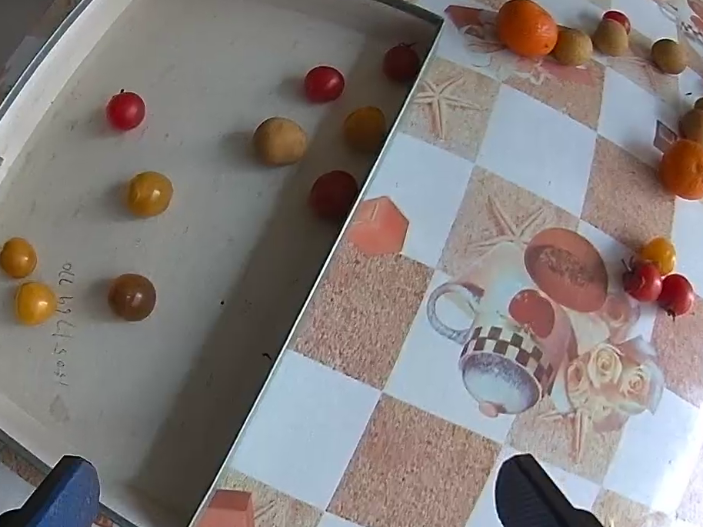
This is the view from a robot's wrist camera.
need width of the tan round fruit at 278,139
A rough figure will do.

25 millimeters

Need the farther of the orange at 527,28 and the tray from the camera.

The tray

Let me know the depth of the tan round fruit at 278,139. A rough figure will do.

206 millimeters

